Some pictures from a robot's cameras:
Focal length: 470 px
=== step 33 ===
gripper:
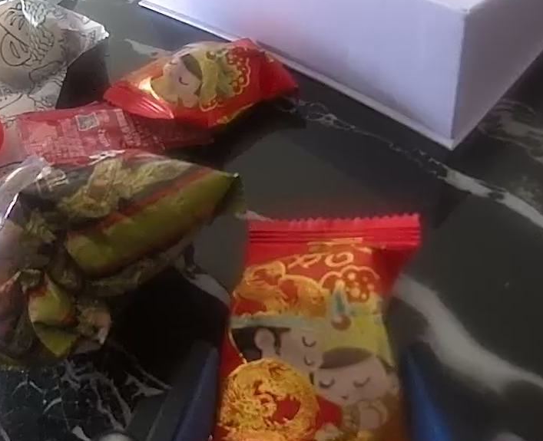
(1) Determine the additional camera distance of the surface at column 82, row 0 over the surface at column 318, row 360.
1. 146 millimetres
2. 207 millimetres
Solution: 2
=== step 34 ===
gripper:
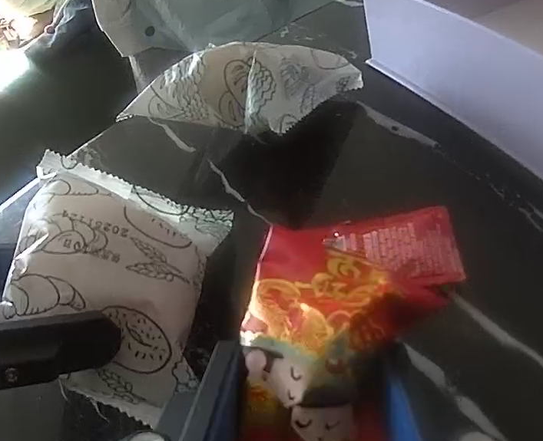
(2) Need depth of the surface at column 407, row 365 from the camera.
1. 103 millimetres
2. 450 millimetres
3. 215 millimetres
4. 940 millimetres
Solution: 1
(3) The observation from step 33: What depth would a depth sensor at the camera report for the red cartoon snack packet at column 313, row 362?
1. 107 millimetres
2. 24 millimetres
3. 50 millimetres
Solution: 1
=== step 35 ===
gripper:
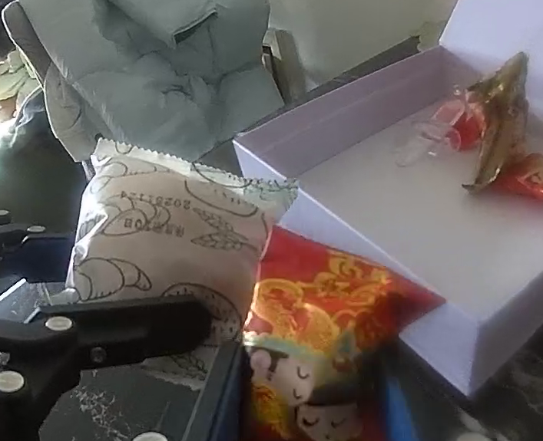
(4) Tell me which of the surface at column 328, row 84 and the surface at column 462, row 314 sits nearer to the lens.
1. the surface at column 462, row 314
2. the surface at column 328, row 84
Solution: 1
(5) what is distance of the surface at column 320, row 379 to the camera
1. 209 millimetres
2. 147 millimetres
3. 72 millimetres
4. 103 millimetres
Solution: 4
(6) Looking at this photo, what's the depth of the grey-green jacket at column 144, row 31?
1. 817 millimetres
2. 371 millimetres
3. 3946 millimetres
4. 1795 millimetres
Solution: 1
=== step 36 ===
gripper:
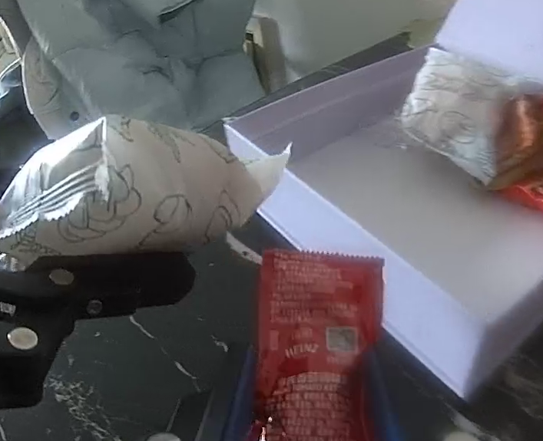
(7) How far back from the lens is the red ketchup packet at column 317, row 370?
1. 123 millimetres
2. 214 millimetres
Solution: 1
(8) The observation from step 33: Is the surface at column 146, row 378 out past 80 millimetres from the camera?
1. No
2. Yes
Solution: 2
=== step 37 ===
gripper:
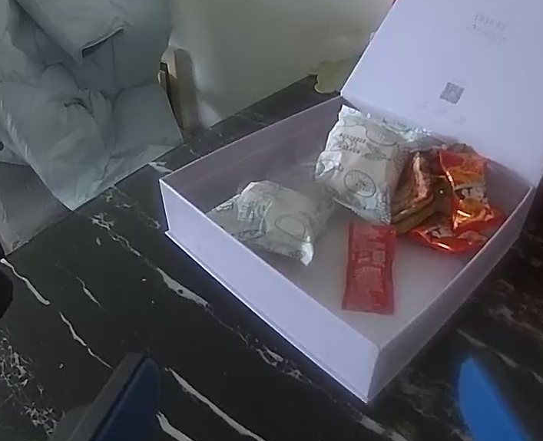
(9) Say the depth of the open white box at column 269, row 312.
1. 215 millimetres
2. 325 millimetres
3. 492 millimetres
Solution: 2
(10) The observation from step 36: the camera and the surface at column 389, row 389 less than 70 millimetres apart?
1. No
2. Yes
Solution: 1
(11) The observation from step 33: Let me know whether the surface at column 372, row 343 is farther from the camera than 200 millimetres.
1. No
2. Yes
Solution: 1
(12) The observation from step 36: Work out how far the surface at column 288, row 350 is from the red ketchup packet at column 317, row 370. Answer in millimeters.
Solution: 10 millimetres
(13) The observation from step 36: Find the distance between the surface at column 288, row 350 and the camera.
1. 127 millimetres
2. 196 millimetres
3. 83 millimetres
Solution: 1
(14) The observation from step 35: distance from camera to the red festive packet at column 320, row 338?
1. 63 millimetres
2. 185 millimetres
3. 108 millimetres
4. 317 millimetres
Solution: 3
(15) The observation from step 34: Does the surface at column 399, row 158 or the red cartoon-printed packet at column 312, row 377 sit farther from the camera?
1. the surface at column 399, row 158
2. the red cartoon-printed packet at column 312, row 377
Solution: 1
